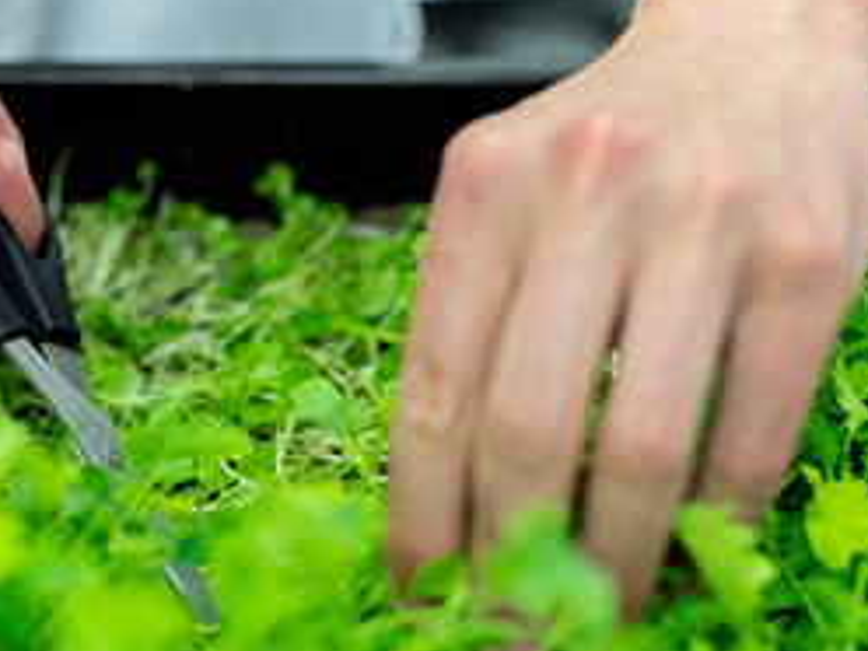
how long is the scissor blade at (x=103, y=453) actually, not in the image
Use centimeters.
8.9 cm.
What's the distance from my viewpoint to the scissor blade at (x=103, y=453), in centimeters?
45.7 cm.
